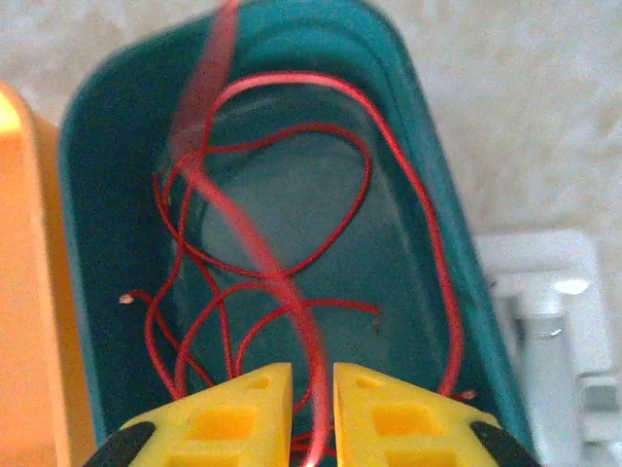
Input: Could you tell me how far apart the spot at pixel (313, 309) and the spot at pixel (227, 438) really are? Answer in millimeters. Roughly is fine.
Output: 143
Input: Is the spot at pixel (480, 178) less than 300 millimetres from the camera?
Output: Yes.
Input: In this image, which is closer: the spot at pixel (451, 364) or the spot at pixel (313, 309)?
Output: spot at pixel (451, 364)
